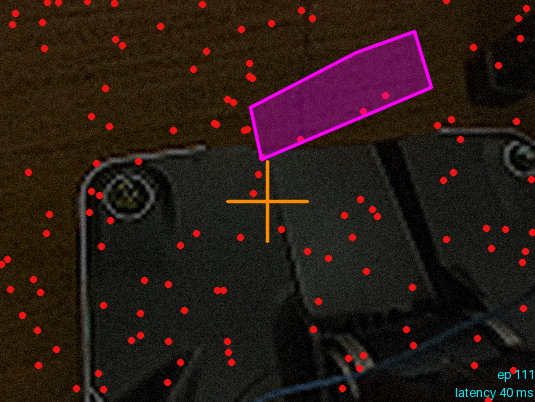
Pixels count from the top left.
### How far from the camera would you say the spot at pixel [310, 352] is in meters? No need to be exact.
0.42m.

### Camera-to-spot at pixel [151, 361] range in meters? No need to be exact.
0.40m.

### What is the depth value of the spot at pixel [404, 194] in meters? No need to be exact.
0.55m.

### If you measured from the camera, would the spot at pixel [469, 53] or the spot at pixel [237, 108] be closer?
The spot at pixel [237, 108].

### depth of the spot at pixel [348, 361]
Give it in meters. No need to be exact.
0.36m.

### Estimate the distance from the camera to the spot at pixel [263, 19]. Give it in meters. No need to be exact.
0.84m.

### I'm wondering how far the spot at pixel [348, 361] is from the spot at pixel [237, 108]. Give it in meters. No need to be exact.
0.55m.

